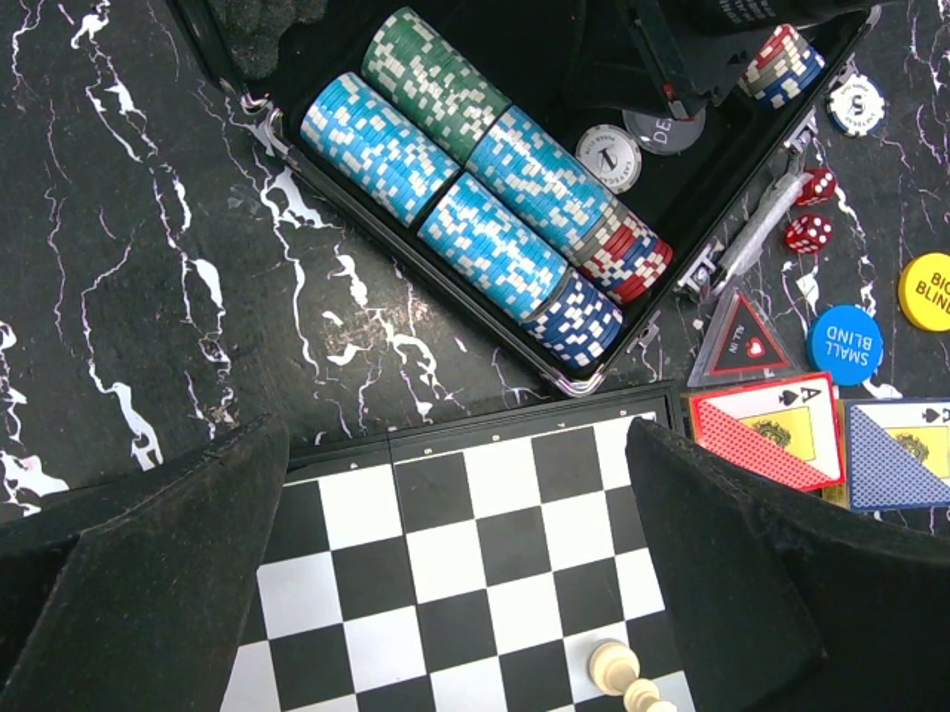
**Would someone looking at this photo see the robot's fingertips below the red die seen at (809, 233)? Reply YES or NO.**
YES

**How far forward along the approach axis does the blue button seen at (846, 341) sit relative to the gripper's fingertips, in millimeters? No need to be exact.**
155 mm

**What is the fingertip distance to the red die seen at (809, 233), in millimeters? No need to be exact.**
295 mm

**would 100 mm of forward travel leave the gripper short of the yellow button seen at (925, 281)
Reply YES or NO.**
YES

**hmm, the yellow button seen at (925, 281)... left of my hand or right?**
Right

